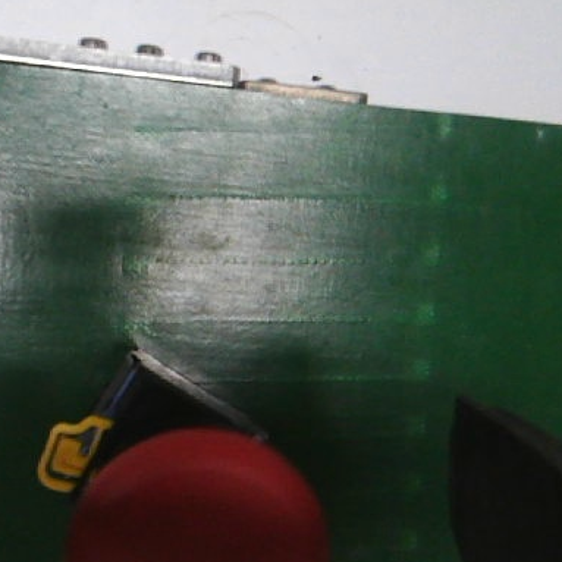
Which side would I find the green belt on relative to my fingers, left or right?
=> right
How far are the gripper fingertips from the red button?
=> 13mm
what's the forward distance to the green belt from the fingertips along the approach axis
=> 73mm
